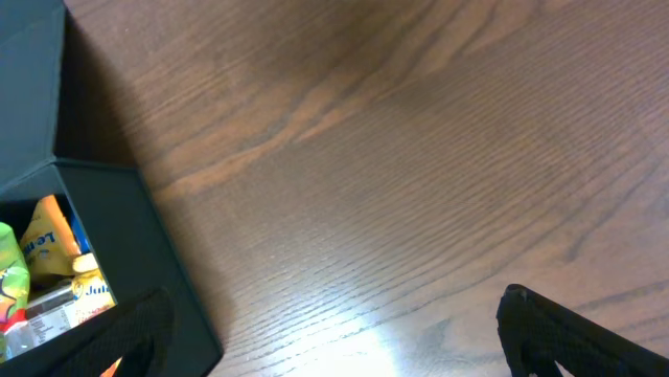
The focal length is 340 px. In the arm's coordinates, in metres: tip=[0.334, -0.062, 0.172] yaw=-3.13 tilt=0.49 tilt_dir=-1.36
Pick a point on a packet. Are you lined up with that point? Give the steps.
Packet: pixel (49, 246)
Spot straight below the gripper: (356, 241)
Error right in the image ≈ -0.230 m
Error up in the image ≈ -0.004 m
Image right, in the arm's axes = (cos(yaw), sin(yaw)) = (cos(-3.13), sin(-3.13)) = (-1.000, -0.012)
Image up, in the arm's axes = (-sin(yaw), cos(yaw)) = (0.012, -1.000)
Move = error right · image right + error up · image up = -0.230 · (-1.000, -0.012) + (-0.004) · (0.012, -1.000) = (0.230, 0.007) m
Goal = tip + move = (0.334, -0.062) + (0.230, 0.007) = (0.564, -0.055) m
Distance to move = √(0.230² + 0.007²) = 0.230 m
Lined up (within 0.02 m)? 0.230 ≥ 0.02, so no
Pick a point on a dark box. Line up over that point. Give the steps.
Dark box: pixel (102, 189)
Spot straight below the gripper: (356, 241)
Error right in the image ≈ -0.185 m
Error up in the image ≈ 0.040 m
Image right, in the arm's axes = (cos(yaw), sin(yaw)) = (cos(-3.13), sin(-3.13)) = (-1.000, -0.012)
Image up, in the arm's axes = (-sin(yaw), cos(yaw)) = (0.012, -1.000)
Move = error right · image right + error up · image up = -0.185 · (-1.000, -0.012) + 0.040 · (0.012, -1.000) = (0.185, -0.038) m
Goal = tip + move = (0.334, -0.062) + (0.185, -0.038) = (0.519, -0.100) m
Distance to move = √(0.185² + (-0.038)²) = 0.189 m
Already lined up (within 0.02 m)? 0.189 ≥ 0.02, so no
